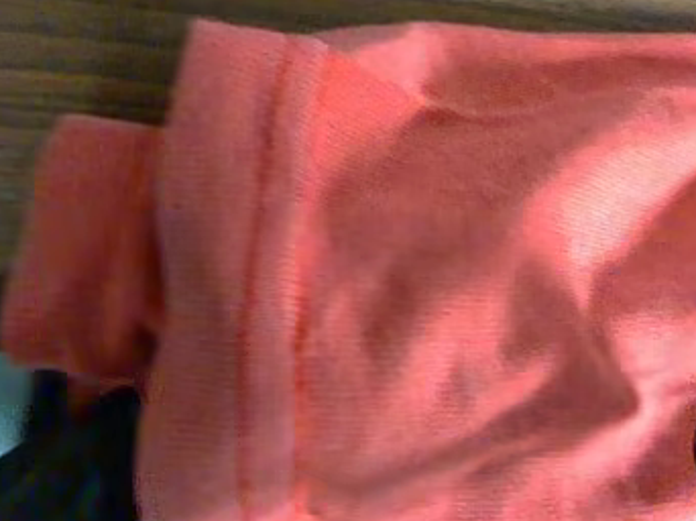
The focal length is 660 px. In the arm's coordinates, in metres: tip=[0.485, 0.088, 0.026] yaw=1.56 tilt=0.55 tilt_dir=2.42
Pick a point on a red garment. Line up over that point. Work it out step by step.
Red garment: pixel (450, 235)
Going straight down, the gripper lands at: (401, 400)
Gap right in the image ≈ 0.010 m
Gap up in the image ≈ 0.025 m
Image right, in the arm's axes = (cos(yaw), sin(yaw)) = (cos(1.56), sin(1.56)) = (0.011, 1.000)
Image up, in the arm's axes = (-sin(yaw), cos(yaw)) = (-1.000, 0.011)
Move = gap right · image right + gap up · image up = 0.010 · (0.011, 1.000) + 0.025 · (-1.000, 0.011) = (-0.025, 0.010) m
New position = tip + move = (0.485, 0.088) + (-0.025, 0.010) = (0.460, 0.098) m
Length of the move = √((-0.025)² + 0.010²) = 0.027 m
Lined up to begin with (within 0.02 m)? 0.027 ≥ 0.02, so no
